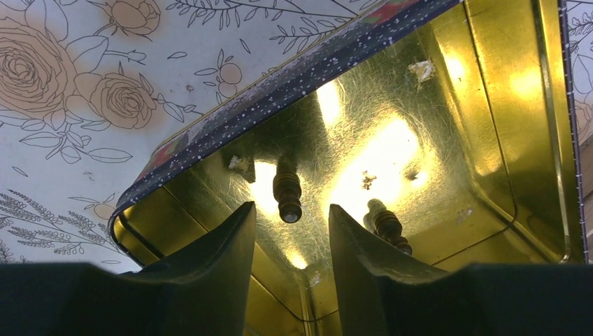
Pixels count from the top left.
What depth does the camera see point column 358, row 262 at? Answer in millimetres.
77 mm

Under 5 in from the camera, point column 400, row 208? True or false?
false

